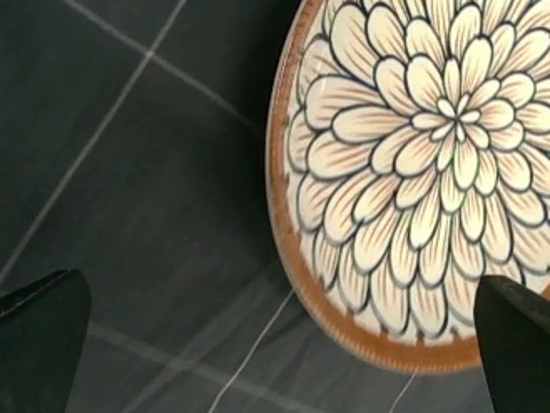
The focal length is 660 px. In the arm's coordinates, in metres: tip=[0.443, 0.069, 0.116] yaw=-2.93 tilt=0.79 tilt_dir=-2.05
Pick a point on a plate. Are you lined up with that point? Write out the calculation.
Plate: pixel (463, 102)
Going straight down, the gripper lands at: (151, 198)
Gap right in the image ≈ 0.135 m
Gap up in the image ≈ 0.023 m
Image right, in the arm's axes = (cos(yaw), sin(yaw)) = (cos(-2.93), sin(-2.93)) = (-0.978, -0.210)
Image up, in the arm's axes = (-sin(yaw), cos(yaw)) = (0.210, -0.978)
Move = gap right * image right + gap up * image up = 0.135 * (-0.978, -0.210) + 0.023 * (0.210, -0.978) = (-0.127, -0.051) m
Target = tip + move = (0.443, 0.069) + (-0.127, -0.051) = (0.316, 0.018) m
Distance to move = sqrt((-0.127)^2 + (-0.051)^2) = 0.137 m
Lined up (within 0.02 m)? 0.137 >= 0.02, so no
